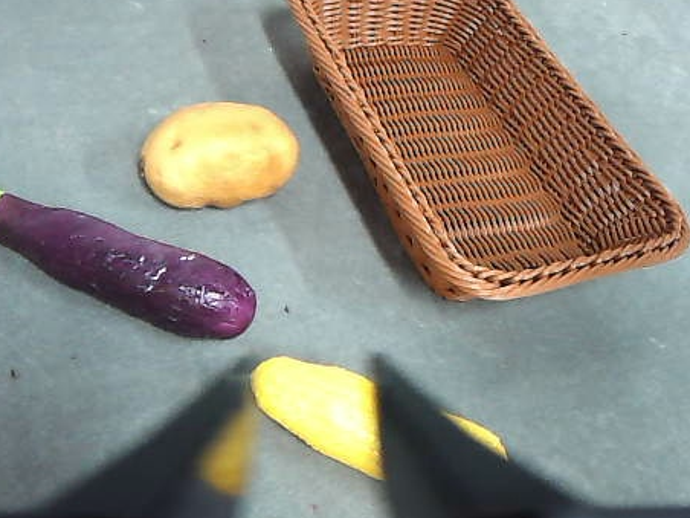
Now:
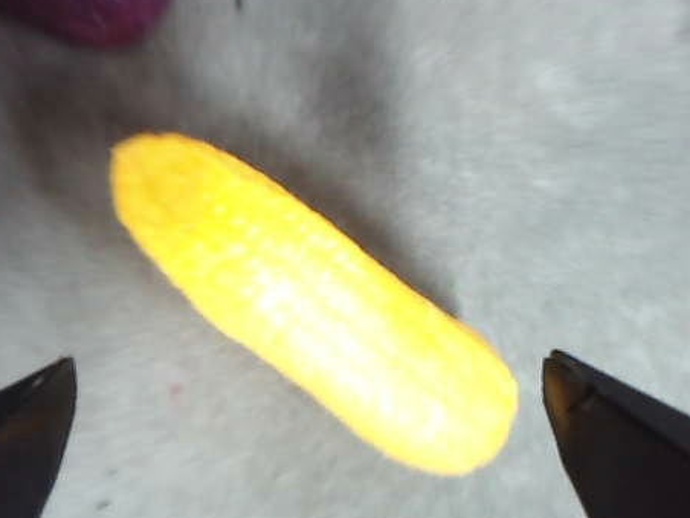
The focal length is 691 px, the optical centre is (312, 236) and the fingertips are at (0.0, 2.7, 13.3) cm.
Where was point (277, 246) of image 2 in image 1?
[332, 387]
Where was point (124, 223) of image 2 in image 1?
[263, 404]
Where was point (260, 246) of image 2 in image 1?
[325, 389]
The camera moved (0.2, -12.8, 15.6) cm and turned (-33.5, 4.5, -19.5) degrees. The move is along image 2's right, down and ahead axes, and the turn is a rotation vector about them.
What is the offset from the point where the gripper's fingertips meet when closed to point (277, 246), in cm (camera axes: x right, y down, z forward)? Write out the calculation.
Match in image 1: (332, 387)
Lens distortion: small
Corrected for the turn = (332, 387) rotated by (33.5, -4.5, 19.5) degrees = (295, -36)
Shift in y = -36 - 246 = -282 px
Pixels from centre = -36 - 236 = -272 px
Depth = (focal length * move down - pixels from centre * move ahead) / shift = (691 * (-12.8) - (-272) * 15.6) / (-282) = (-8844.8 - (-4243.2)) / (-282) = -4601.6 / (-282) = 16.3 cm
Right of the camera = (x - centre x) * depth / focal length = (277 - 312) * 16.3 / 691 = -0.8 cm
Down from the camera = (y - centre y) * depth / focal length = (246 - 236) * 16.3 / 691 = 0.2 cm
Offset = (right, down, depth) - fingertips = (-0.8, 0.2, 16.3) - (0.0, 2.7, 13.3) = (-0.8, -2.5, 3.0) cm
Between the fingers? no
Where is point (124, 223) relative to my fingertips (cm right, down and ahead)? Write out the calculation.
Match in image 1: (263, 404)
Lens distortion: small
Corrected for the turn = (263, 404) rotated by (33.5, -4.5, 19.5) degrees = (221, -44)
Shift in y = -44 - 223 = -267 px
Pixels from centre = -44 - 236 = -280 px
Depth = (focal length * move down - pixels from centre * move ahead) / shift = (691 * (-12.8) - (-280) * 15.6) / (-267) = (-8844.8 - (-4368)) / (-267) = -4476.8 / (-267) = 16.8 cm
Right of the camera = (x - centre x) * depth / focal length = (124 - 312) * 16.8 / 691 = -4.6 cm
Down from the camera = (y - centre y) * depth / focal length = (223 - 236) * 16.8 / 691 = -0.3 cm
Offset = (right, down, depth) - fingertips = (-4.6, -0.3, 16.8) - (0.0, 2.7, 13.3) = (-4.6, -3.0, 3.5) cm
Between the fingers? no
